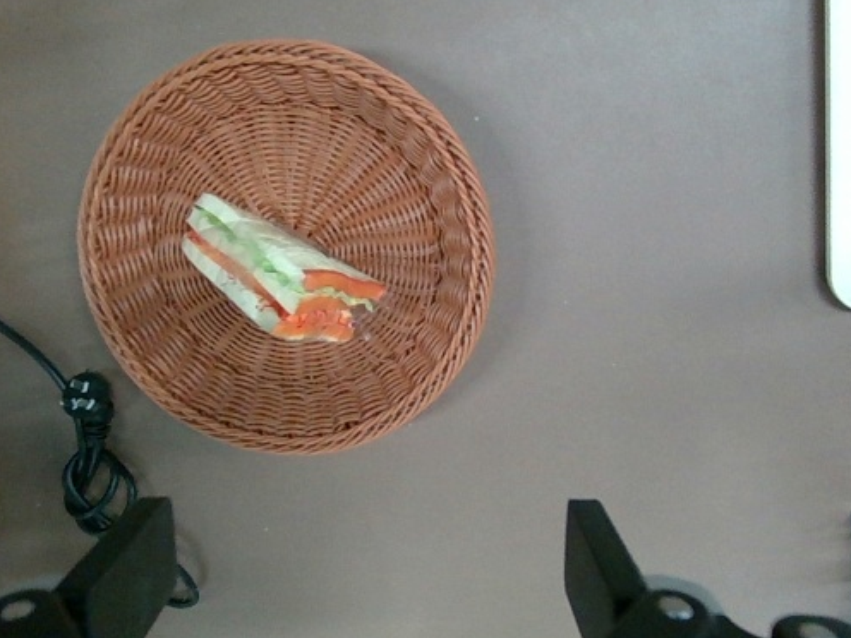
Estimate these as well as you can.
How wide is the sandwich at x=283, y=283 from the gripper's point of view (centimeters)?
5.9 centimeters
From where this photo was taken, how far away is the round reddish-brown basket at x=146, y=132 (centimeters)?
45.7 centimeters
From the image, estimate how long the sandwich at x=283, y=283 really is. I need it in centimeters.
13.6 centimeters
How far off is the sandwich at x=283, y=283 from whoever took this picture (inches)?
15.8 inches
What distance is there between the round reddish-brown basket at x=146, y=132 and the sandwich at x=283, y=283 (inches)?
6.3 inches
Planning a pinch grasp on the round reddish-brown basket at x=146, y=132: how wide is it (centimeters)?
29.3 centimeters
